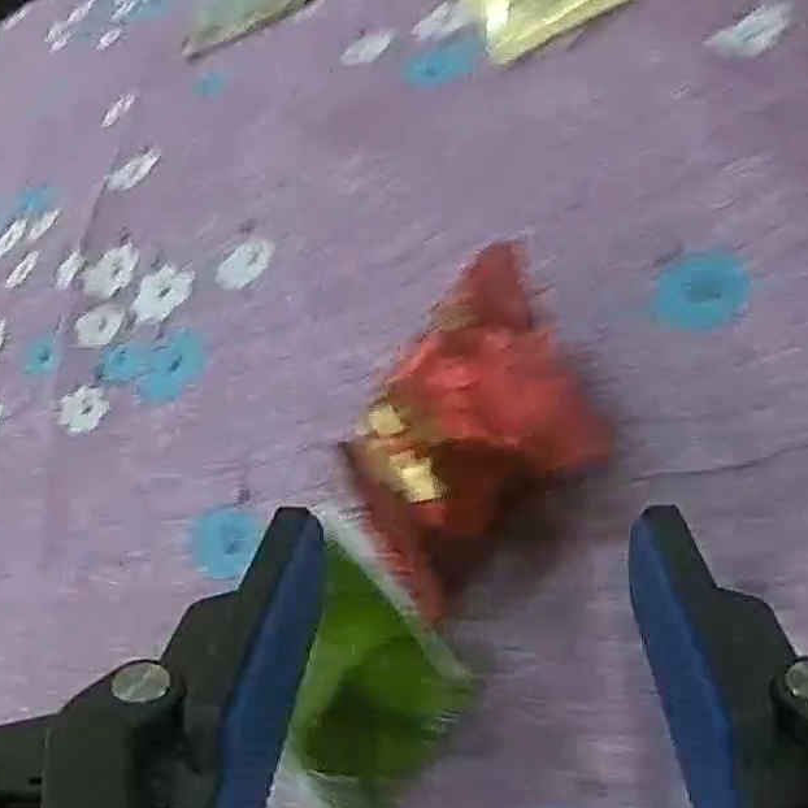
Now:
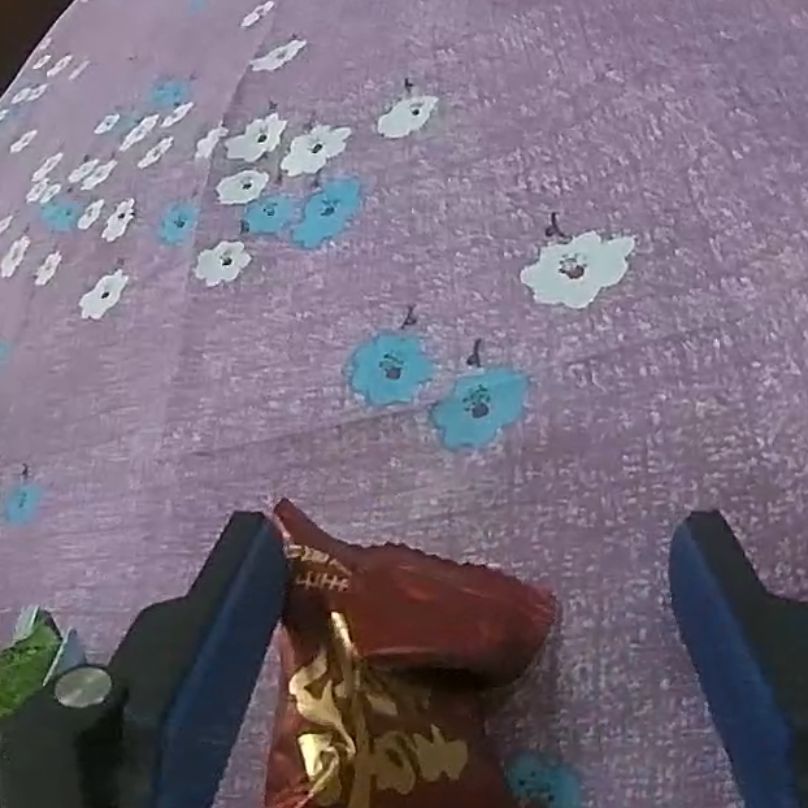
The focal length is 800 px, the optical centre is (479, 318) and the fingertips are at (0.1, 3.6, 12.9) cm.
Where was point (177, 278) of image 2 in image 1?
[43, 419]
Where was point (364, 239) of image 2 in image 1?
[205, 402]
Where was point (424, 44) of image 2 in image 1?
[264, 178]
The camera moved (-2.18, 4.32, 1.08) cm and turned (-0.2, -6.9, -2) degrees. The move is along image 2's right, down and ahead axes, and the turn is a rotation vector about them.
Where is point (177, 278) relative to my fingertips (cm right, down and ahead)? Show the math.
Match in image 1: (43, 419)
Lens distortion: too large to triangulate
Depth ≈ 26.0 cm
Right of the camera ≈ -10.3 cm
Down from the camera ≈ -1.4 cm
Offset = (right, down, depth) - fingertips = (-10.3, -1.4, 26.0) - (0.1, 3.6, 12.9) = (-10.4, -5.0, 13.1) cm
Between the fingers? no
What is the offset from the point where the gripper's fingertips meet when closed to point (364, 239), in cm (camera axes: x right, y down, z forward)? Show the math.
Match in image 1: (205, 402)
Lens distortion: small
With the camera's turn undone = (205, 402) rotated by (0.2, 6.9, 2) degrees = (306, 389)
Parallax in y = 389 - 239 = 150 px
Pixels from centre = 389 - 318 = 71 px
Depth = (focal length * move down - pixels from centre * move ahead) / parallax = (800 * 4.32 - 71 * 1.08) / 150 = (3456 - 76.68) / 150 = 3379.32 / 150 = 22.5 cm
Right of the camera = (x - centre x) * depth / focal length = (364 - 479) * 22.5 / 800 = -3.2 cm
Down from the camera = (y - centre y) * depth / focal length = (239 - 318) * 22.5 / 800 = -2.2 cm
Offset = (right, down, depth) - fingertips = (-3.2, -2.2, 22.5) - (0.1, 3.6, 12.9) = (-3.3, -5.8, 9.6) cm
Between the fingers? no
